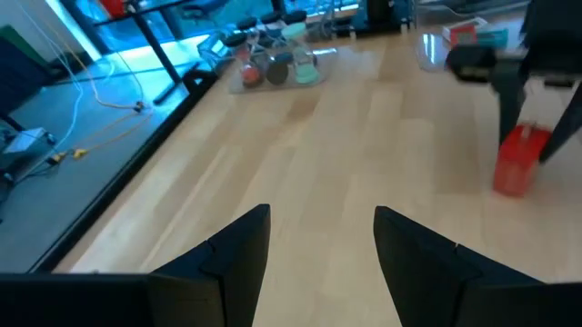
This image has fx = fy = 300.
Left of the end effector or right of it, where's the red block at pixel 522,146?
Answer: Right
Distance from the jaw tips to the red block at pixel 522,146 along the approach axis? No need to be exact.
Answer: About 0.16 m
